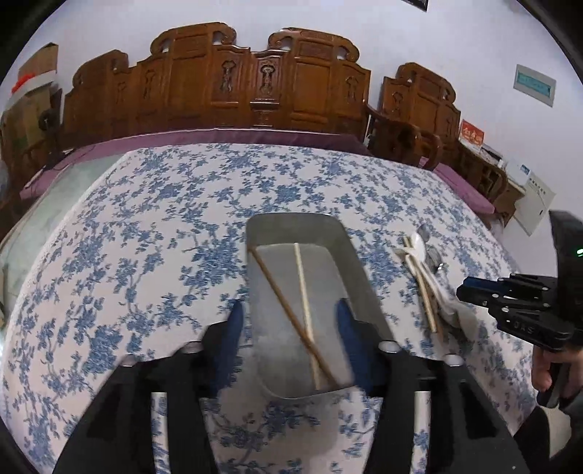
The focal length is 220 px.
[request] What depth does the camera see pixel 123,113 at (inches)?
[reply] 34.9 inches
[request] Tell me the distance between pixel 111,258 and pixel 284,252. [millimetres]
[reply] 258 millimetres
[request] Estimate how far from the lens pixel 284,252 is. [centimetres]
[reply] 30.0 centimetres
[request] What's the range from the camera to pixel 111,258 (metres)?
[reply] 0.249 metres
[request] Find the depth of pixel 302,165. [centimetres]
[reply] 51.8 centimetres
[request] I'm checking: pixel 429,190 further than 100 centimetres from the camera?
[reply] no
